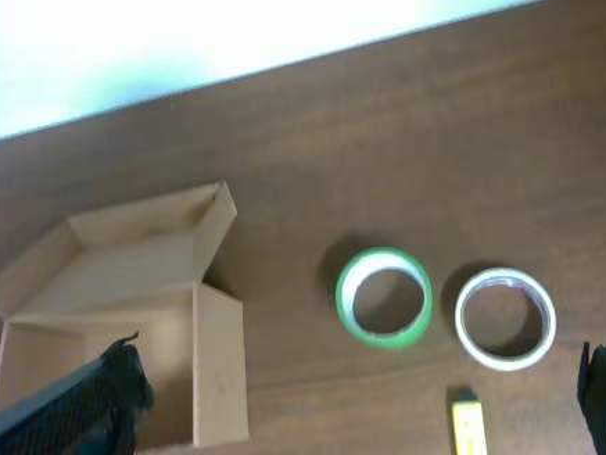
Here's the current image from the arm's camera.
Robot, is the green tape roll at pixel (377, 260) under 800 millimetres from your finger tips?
Yes
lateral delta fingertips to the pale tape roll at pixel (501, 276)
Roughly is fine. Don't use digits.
Right: one hundred twenty-nine millimetres
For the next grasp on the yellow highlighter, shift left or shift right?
Right
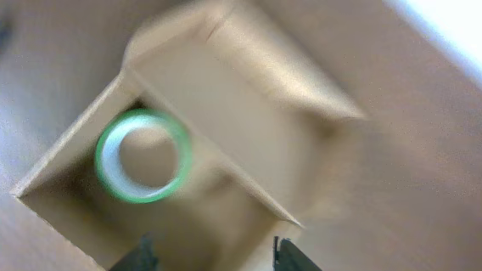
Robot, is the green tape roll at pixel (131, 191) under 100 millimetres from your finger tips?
No
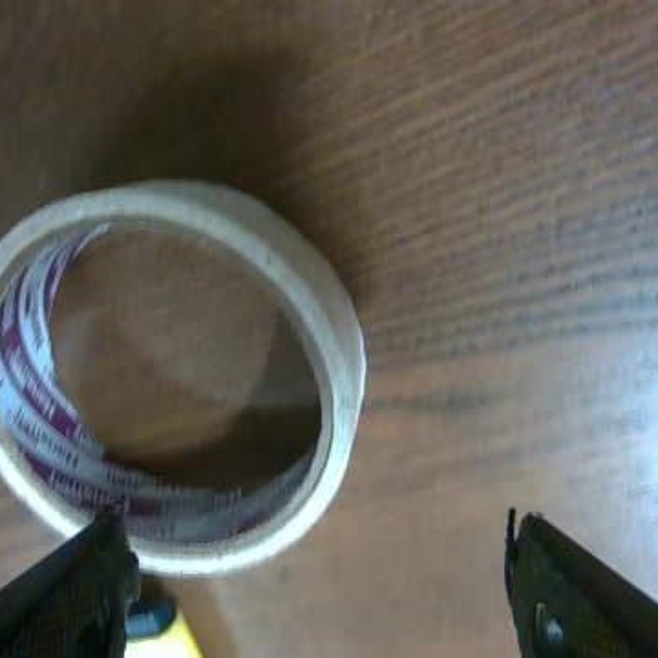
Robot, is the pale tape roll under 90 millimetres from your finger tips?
Yes
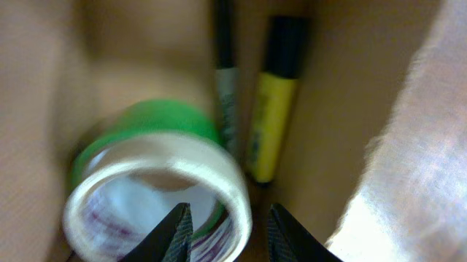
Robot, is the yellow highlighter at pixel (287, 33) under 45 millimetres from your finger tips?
No
